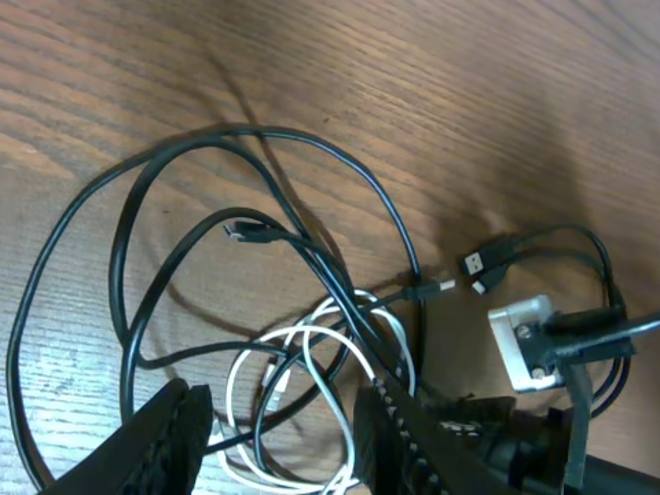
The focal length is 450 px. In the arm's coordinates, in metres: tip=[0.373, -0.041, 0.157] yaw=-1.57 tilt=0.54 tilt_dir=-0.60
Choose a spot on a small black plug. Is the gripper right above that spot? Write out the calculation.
Small black plug: at (480, 266)
Going straight down, the gripper lands at: (188, 300)
Offset right in the image ≈ 0.196 m
Offset up in the image ≈ 0.018 m
Image right, in the arm's axes = (cos(yaw), sin(yaw)) = (cos(-1.57), sin(-1.57)) = (0.001, -1.000)
Image up, in the arm's axes = (-sin(yaw), cos(yaw)) = (1.000, 0.001)
Move = offset right · image right + offset up · image up = 0.196 · (0.001, -1.000) + 0.018 · (1.000, 0.001) = (0.018, -0.196) m
New position = tip + move = (0.373, -0.041) + (0.018, -0.196) = (0.391, -0.237) m
Distance to move = √(0.018² + (-0.196)²) = 0.197 m
Lined up (within 0.02 m)? 0.197 ≥ 0.02, so no
